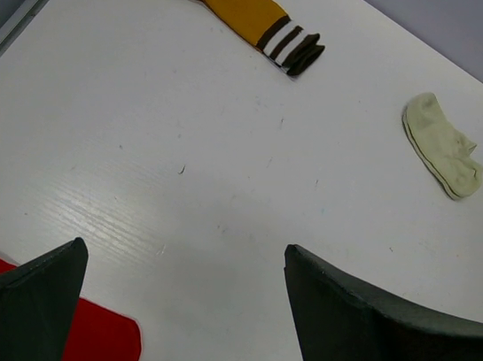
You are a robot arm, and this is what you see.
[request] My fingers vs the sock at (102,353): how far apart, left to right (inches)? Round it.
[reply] 3 inches to the left.
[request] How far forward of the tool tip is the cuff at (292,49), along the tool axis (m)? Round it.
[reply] Approx. 0.36 metres.
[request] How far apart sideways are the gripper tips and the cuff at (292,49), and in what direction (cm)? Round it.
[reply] 12 centimetres to the right.
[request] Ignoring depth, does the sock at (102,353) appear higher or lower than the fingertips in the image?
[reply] Lower.
